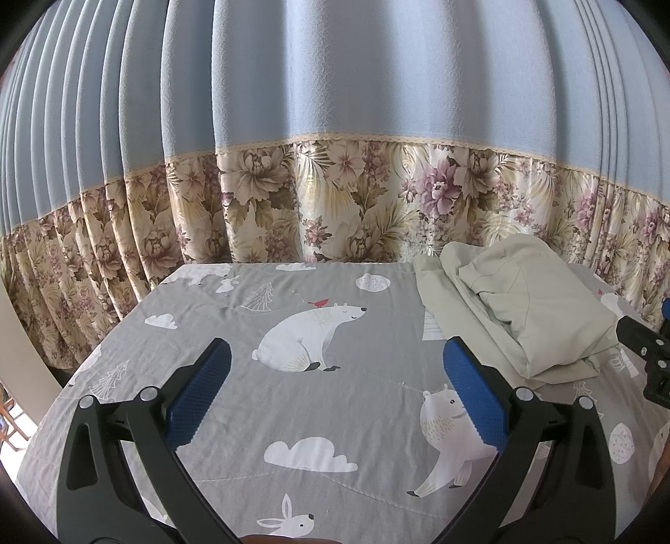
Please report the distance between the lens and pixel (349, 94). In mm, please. About 403 mm
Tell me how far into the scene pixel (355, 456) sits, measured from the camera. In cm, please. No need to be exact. About 18 cm
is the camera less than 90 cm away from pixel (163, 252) Yes
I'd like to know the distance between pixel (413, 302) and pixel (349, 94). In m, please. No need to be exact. About 0.39 m
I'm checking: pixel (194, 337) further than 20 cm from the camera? Yes
